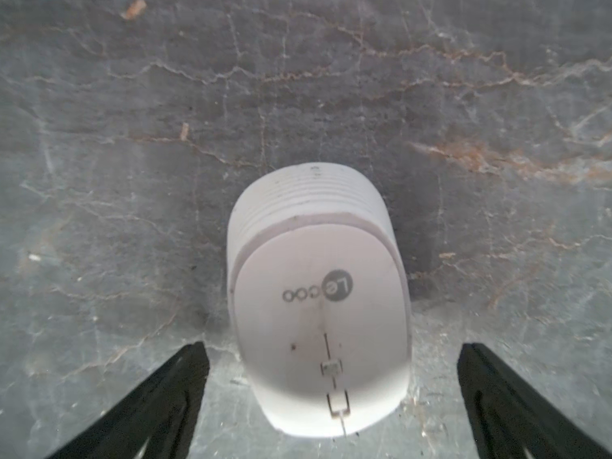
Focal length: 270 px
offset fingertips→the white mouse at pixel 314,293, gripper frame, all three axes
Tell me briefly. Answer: Move 0.4 centimetres to the left, 3.2 centimetres up and 0.2 centimetres back.
